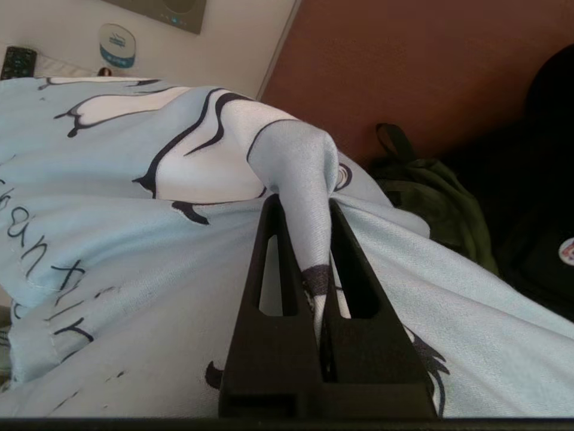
[request] Which one is less deep in the scene, the spot at column 558, row 294 or the spot at column 568, row 51?
[reply] spot at column 568, row 51
[request] What's the distance from my viewpoint to the spot at column 398, row 79 in centimeters?
[reply] 60.1
[request] Camera-to-spot at column 348, row 73 range in centimeters?
[reply] 61.0
[request] Would you say the spot at column 400, row 202 lies more than 50cm from where the camera is?
[reply] yes
[request] Please report the distance between the lens and the spot at column 287, row 30. (in centimeters)
[reply] 59.4
[request] What depth does the camera see the spot at column 413, row 21 at in centimeters?
[reply] 52.0
